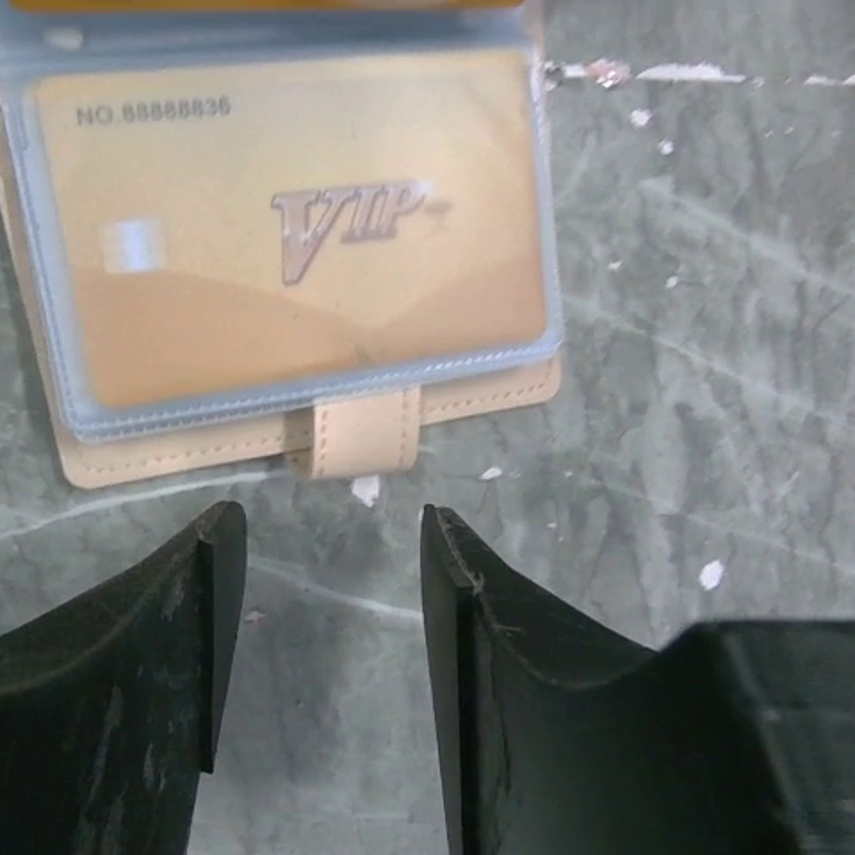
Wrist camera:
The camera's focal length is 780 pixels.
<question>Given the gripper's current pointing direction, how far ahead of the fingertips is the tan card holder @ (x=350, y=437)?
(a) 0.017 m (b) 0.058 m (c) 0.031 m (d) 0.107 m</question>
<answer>a</answer>
